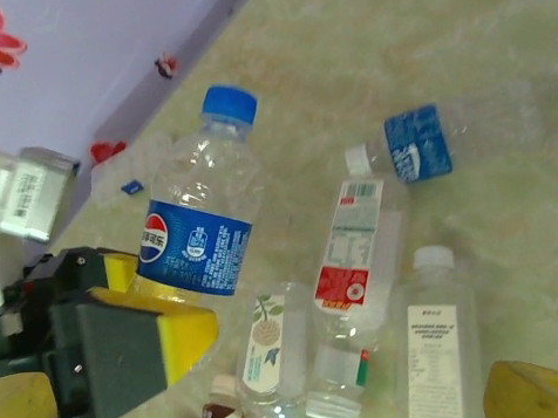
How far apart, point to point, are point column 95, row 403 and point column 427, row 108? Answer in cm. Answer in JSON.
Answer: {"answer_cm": 34.1}
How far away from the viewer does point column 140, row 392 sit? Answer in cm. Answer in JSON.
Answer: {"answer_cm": 20.0}
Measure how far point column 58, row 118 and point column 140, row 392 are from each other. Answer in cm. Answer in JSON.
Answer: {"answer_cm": 55.6}
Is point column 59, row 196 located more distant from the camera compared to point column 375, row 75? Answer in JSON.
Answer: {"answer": false}
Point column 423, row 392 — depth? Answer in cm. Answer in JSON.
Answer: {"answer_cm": 30.6}
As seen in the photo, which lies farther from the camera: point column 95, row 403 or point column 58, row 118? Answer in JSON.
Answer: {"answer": "point column 58, row 118"}
